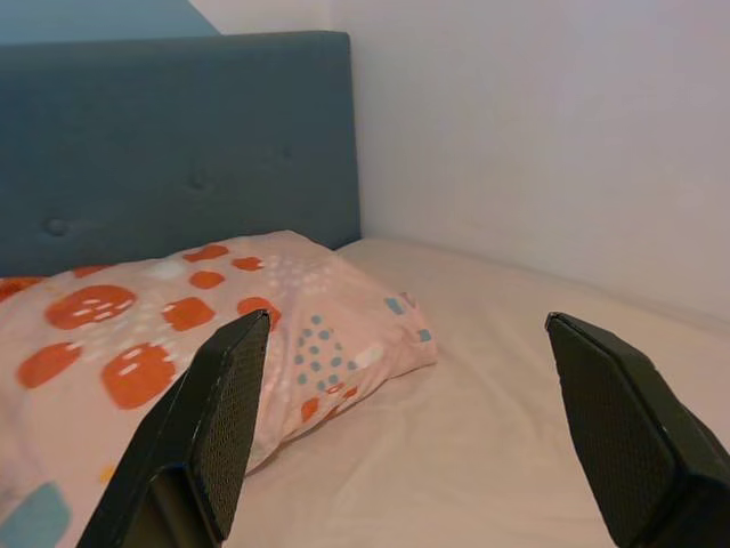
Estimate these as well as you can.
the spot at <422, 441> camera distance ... 23.6 inches
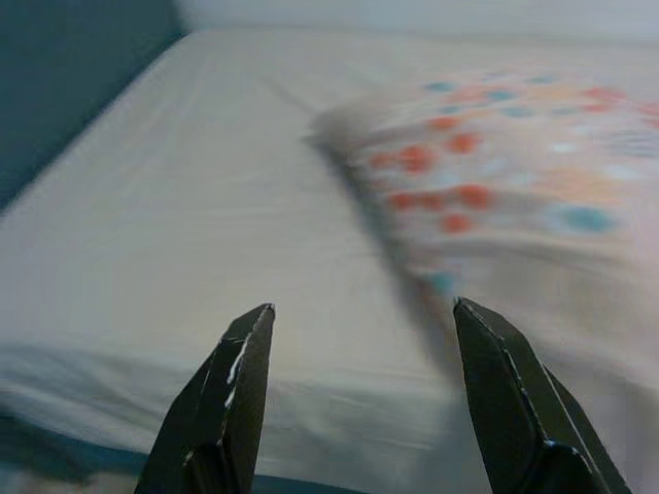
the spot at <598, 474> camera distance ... 2.5 inches
